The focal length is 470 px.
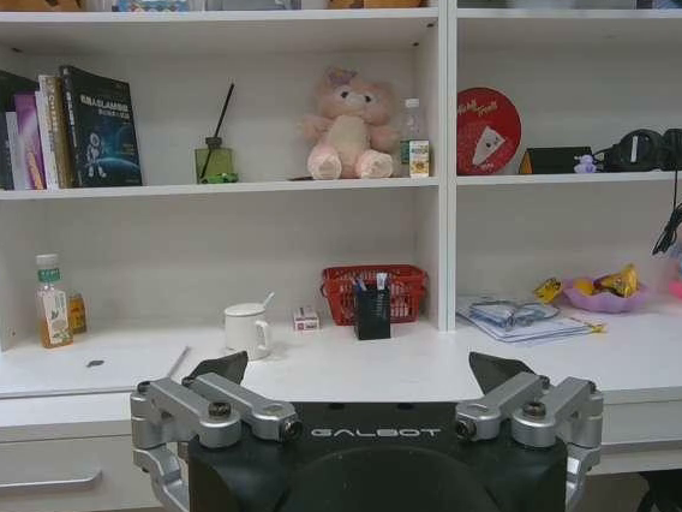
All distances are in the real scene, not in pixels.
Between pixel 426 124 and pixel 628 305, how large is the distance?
26.02 inches

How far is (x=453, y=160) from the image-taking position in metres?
1.011

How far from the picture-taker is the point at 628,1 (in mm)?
1183

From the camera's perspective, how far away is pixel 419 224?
1.204 meters

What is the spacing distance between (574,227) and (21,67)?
146.4cm

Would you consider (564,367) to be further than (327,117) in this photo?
No

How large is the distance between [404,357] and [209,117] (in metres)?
0.760

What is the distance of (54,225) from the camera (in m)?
1.192

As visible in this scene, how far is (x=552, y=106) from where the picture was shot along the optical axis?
4.073 ft

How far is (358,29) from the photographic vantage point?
39.82 inches

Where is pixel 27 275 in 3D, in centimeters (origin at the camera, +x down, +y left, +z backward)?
(4.7, 74.3, -109.6)

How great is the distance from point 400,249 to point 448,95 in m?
0.434

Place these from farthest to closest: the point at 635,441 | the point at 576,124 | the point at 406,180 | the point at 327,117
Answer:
the point at 576,124
the point at 327,117
the point at 406,180
the point at 635,441

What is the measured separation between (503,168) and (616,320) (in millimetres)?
452

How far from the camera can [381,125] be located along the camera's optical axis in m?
1.146

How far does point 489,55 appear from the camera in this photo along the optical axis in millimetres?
1205

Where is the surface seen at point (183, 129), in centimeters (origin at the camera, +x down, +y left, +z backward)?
(-32.1, 40.0, -118.0)

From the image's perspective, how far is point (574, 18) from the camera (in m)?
0.962

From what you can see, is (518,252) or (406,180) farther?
(518,252)

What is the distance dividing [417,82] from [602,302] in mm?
701

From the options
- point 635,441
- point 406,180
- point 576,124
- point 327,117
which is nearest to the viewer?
point 635,441

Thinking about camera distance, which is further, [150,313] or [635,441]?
[150,313]

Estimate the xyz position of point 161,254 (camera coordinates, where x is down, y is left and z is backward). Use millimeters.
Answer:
(-5, 470, -1223)
